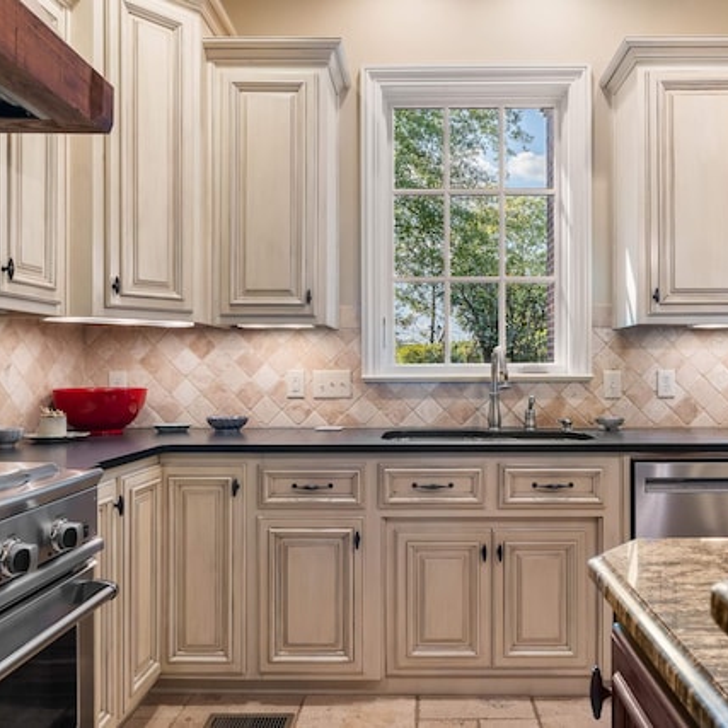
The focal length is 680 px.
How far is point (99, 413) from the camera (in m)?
2.717
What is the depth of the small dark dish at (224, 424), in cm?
282.8
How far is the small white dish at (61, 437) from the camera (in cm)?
249.9
